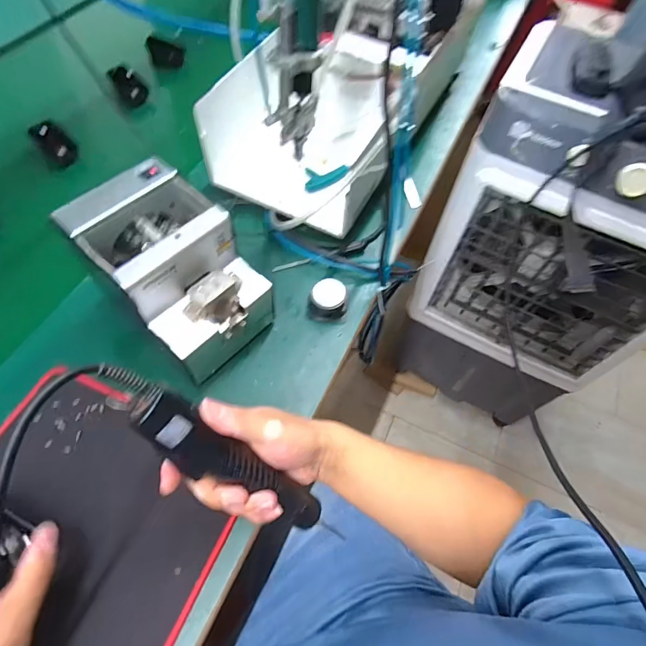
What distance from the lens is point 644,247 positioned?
0.584m

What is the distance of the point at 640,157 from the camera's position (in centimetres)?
52.4

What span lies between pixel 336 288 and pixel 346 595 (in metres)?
0.366

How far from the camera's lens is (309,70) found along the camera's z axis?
0.395 metres

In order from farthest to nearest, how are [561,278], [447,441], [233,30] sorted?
[447,441] → [561,278] → [233,30]

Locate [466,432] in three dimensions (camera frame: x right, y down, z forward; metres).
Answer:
(0.411, 0.313, 1.199)

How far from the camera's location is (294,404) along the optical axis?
18.87 inches

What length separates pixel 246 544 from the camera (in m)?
0.406

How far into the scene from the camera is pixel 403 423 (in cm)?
125.0

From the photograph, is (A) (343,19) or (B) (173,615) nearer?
(B) (173,615)

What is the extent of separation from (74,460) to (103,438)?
0.033 meters

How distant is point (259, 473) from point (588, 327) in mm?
709

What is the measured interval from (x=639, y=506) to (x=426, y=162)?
1.179 m

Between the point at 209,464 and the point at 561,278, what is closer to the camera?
the point at 209,464

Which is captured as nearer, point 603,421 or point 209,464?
point 209,464

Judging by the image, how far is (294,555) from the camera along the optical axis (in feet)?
1.764

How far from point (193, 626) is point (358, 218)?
491mm

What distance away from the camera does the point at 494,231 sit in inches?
28.24

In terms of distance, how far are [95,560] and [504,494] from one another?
38.6cm

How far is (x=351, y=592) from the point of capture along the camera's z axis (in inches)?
19.51

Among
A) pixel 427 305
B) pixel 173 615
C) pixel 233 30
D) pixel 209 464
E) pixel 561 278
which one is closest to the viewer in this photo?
pixel 209 464

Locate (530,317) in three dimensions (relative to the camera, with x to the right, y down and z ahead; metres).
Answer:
(0.419, -0.010, 0.846)

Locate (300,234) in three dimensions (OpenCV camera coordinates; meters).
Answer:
(-0.032, -0.124, 0.589)
